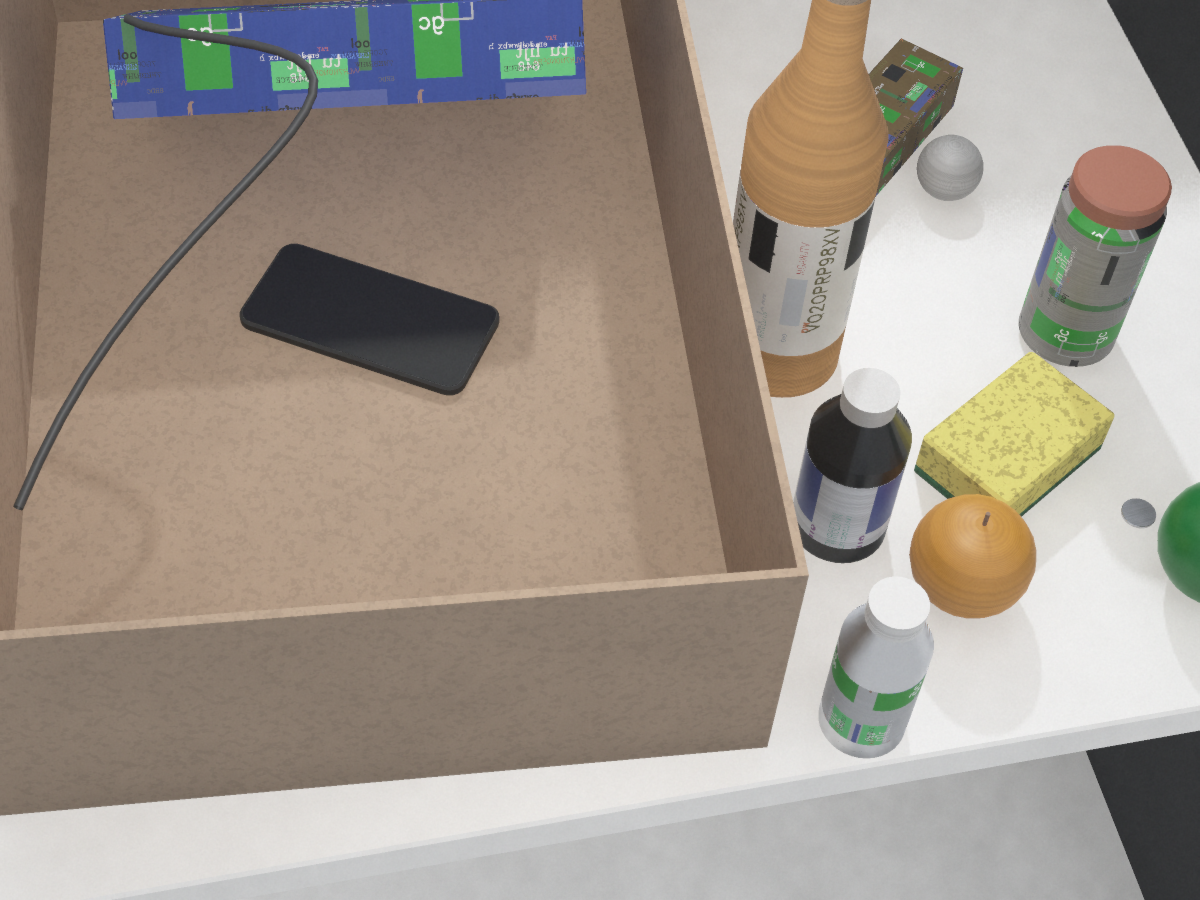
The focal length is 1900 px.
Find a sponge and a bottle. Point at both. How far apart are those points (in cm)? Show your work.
Sponge: at (1015, 437), depth ≈ 109.0 cm
Bottle: at (877, 670), depth ≈ 93.4 cm
Offset across the image ≈ 15.4 cm
Depth offset = 109.0 - 93.4 = 15.6 cm
Straight-line distance = √(offset across the image² + depth offset²) = √(15.4² + 15.6²) = 21.9 cm
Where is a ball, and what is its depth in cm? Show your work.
Position in the image: (950, 167)
Opposite edges: (917, 168), (982, 168)
Size in pixels = 982 - 917 = 65 px
Real size ≈ 4.1 cm
Depth = focal length × real size / size in pixels = 1900 × 4.1 / 65 = 119.8 cm
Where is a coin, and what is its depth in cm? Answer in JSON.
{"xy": [1138, 513], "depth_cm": 110.1}
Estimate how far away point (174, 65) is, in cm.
108.9
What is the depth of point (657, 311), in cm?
117.6
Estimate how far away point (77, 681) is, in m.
0.866
